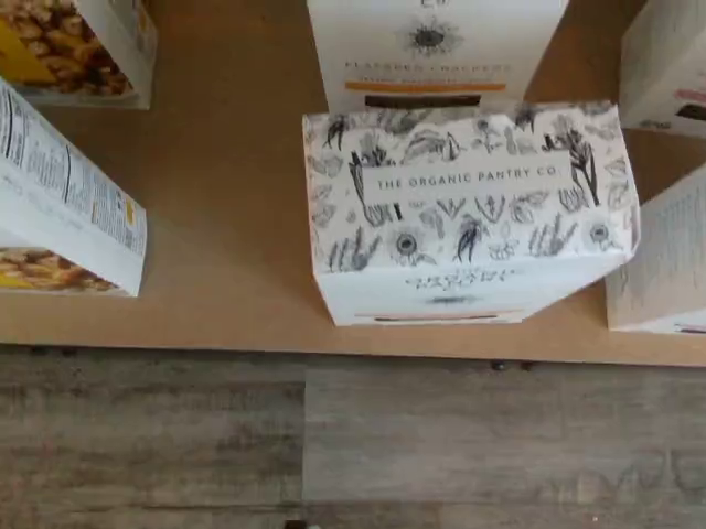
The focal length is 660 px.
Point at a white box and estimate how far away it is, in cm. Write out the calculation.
Location: (468, 209)
Edge pixels: (308, 224), (637, 201)
Span in pixels = sqrt((637 - 308)**2 + (224 - 201)**2) = 330 px
True span ~ 12.3 cm
Depth = focal length * true span / span in pixels = 660 * 12.3 / 330 = 24.6 cm
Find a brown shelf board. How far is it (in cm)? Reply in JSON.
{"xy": [221, 287], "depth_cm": 42.9}
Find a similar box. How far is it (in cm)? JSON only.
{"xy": [431, 44], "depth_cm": 33.8}
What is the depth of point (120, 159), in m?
0.445
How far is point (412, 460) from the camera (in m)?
0.477
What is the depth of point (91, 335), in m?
0.424
